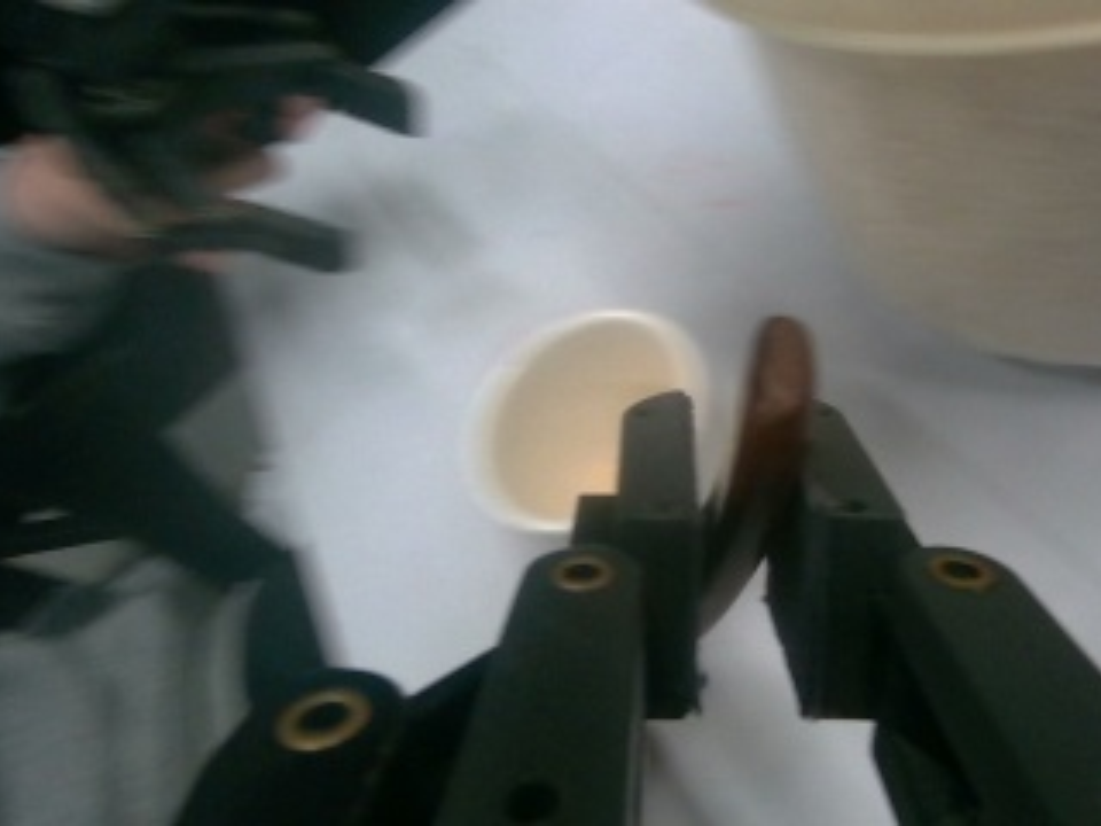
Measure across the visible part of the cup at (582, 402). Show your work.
Real size ≈ 6.2 cm
Edges: (487, 498), (665, 320)
Size in pixels = √((665 - 487)² + (498 - 320)²) = 252 px
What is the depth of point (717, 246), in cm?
29.0
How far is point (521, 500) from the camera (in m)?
0.193
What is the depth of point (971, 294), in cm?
17.9
